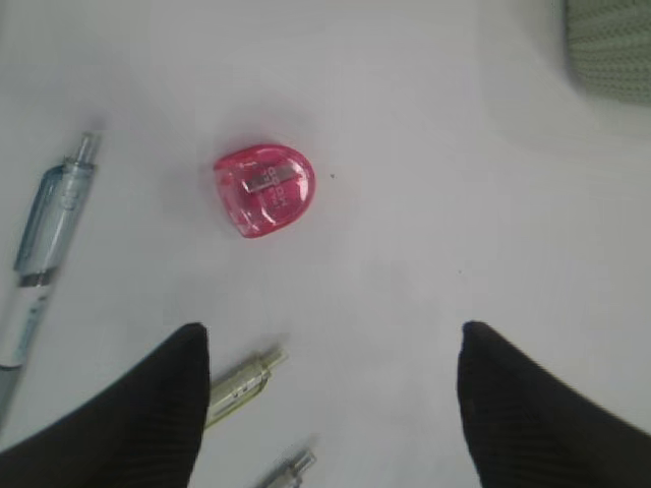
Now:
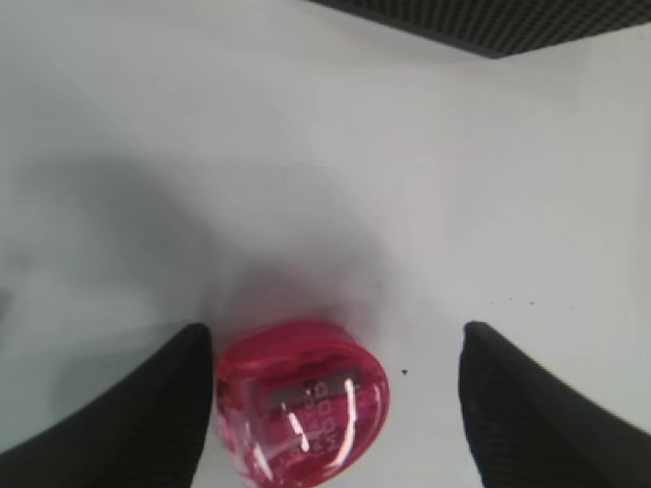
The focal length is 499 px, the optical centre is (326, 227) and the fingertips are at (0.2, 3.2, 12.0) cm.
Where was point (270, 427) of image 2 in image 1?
[246, 195]
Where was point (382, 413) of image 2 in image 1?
[311, 187]
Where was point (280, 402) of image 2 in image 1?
[251, 180]
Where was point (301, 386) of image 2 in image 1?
[261, 171]
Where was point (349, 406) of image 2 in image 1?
[290, 183]
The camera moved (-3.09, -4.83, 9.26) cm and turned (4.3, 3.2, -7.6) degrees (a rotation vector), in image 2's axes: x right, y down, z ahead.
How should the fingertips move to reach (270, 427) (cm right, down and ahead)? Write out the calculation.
Same point in image 1: (246, 195)
Lens distortion: small
Corrected for the turn = (246, 195) rotated by (-4.3, -3.2, 7.6) degrees = (220, 220)
Parallax in y = 220 − 427 = -207 px
Pixels from centre = 220 − 227 = -7 px
Depth = (focal length × move down − pixels from centre × move ahead) ÷ parallax = (499 × (-4.83) − (-7) × 9.26) ÷ (-207) = (-2410.17 − (-64.82)) ÷ (-207) = -2345.35 ÷ (-207) = 11.3 cm
Right of the camera = (x − centre x) × depth ÷ focal length = (270 − 326) × 11.3 ÷ 499 = -1.3 cm
Down from the camera = (y − centre y) × depth ÷ focal length = (427 − 227) × 11.3 ÷ 499 = 4.5 cm
Offset = (right, down, depth) − fingertips = (-1.3, 4.5, 11.3) − (0.2, 3.2, 12.0) = (-1.5, 1.3, -0.7) cm
If I closed now, would that point be between the fingertips? maybe
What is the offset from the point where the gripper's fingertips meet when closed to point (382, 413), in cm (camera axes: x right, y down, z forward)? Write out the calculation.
Same point in image 1: (311, 187)
Lens distortion: small
Corrected for the turn = (311, 187) rotated by (-4.3, -3.2, 7.6) degrees = (286, 221)
Parallax in y = 221 − 413 = -192 px
Pixels from centre = 221 − 227 = -6 px
Depth = (focal length × move down − pixels from centre × move ahead) ÷ parallax = (499 × (-4.83) − (-6) × 9.26) ÷ (-192) = (-2410.17 − (-55.56)) ÷ (-192) = -2354.61 ÷ (-192) = 12.3 cm
Right of the camera = (x − centre x) × depth ÷ focal length = (382 − 326) × 12.3 ÷ 499 = 1.4 cm
Down from the camera = (y − centre y) × depth ÷ focal length = (413 − 227) × 12.3 ÷ 499 = 4.6 cm
Offset = (right, down, depth) − fingertips = (1.4, 4.6, 12.3) − (0.2, 3.2, 12.0) = (1.2, 1.4, 0.3) cm
If I closed now, would that point be between the fingertips? maybe
